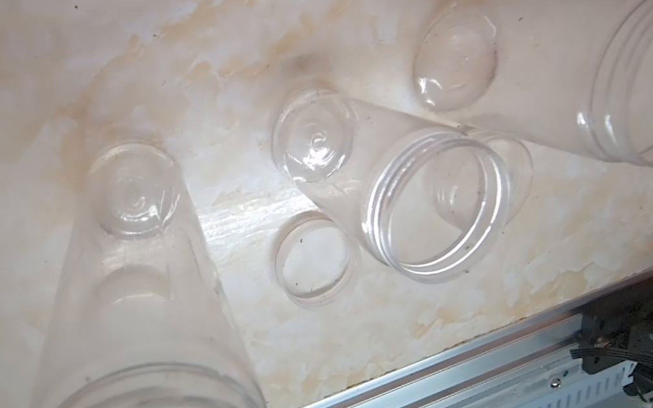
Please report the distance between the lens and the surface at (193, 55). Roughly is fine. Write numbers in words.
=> two hundred seventeen millimetres
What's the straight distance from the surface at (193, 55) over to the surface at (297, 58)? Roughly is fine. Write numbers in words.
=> fifty-seven millimetres
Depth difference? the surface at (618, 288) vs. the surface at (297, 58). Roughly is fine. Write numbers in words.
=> one hundred ninety-two millimetres
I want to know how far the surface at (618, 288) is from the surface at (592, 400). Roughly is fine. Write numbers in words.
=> one hundred nineteen millimetres
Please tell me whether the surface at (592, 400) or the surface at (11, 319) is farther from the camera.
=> the surface at (592, 400)
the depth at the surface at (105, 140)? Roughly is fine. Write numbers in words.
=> two hundred eleven millimetres
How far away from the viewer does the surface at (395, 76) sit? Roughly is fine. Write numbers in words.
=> two hundred seventy-three millimetres
